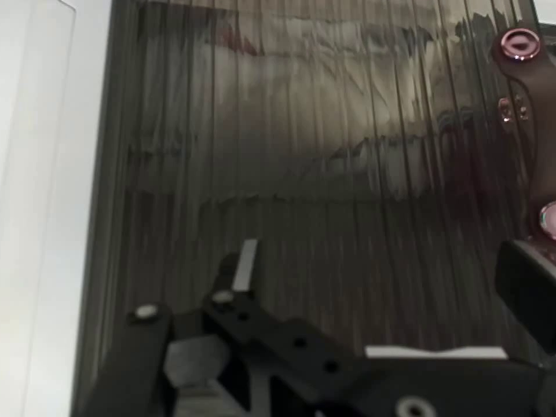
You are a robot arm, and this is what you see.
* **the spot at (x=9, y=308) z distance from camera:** 6.7 inches
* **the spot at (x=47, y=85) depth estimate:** 8.1 inches
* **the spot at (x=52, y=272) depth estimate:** 7.0 inches
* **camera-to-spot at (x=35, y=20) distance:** 8.5 inches
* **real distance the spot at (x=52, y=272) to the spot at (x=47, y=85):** 3.5 inches
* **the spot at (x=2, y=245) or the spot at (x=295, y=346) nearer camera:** The spot at (x=295, y=346)
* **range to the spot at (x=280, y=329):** 3.8 inches
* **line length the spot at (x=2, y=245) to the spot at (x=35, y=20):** 4.5 inches
